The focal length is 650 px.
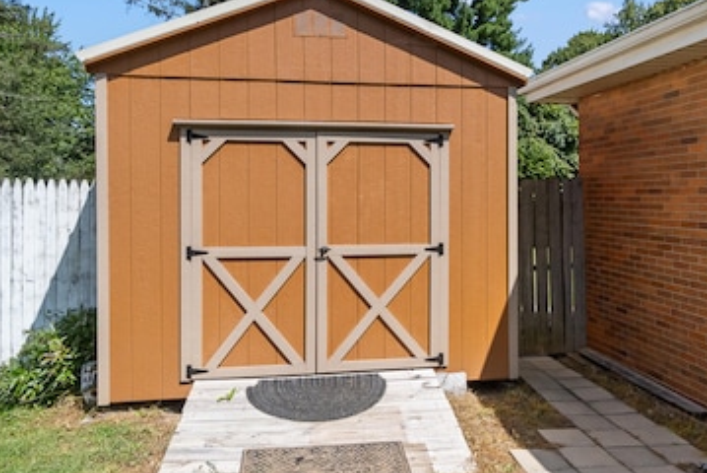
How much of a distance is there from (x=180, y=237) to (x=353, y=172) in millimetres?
1315

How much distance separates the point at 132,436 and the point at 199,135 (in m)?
2.05

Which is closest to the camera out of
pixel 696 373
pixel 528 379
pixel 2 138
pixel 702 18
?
pixel 702 18

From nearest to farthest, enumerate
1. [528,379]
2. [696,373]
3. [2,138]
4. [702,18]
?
[702,18]
[696,373]
[528,379]
[2,138]

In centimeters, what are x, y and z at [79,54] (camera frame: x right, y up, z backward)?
(-181, 122, -449)

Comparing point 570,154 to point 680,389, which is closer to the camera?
point 680,389

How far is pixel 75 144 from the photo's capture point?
24.2 meters

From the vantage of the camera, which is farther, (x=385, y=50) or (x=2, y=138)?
(x=2, y=138)

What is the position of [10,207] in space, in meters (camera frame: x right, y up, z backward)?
(-2.94, 0.26, -5.96)

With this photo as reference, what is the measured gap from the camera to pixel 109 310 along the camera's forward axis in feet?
15.5

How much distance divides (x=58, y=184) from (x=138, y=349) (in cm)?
205

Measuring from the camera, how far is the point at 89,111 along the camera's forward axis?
89.0ft

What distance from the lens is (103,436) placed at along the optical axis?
172 inches

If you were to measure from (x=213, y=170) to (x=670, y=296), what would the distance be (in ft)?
11.7

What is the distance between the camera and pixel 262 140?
4799mm

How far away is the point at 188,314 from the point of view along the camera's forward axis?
4.78 metres

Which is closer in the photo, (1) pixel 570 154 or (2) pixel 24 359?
(2) pixel 24 359

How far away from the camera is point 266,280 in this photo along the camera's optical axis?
4.84 meters

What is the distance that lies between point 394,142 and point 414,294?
1.16 m

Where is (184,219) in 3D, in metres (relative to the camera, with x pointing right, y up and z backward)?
(-1.18, 0.13, -4.74)

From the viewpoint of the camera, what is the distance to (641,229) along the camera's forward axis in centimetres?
529

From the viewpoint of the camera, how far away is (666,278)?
491cm

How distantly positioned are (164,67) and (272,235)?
140cm
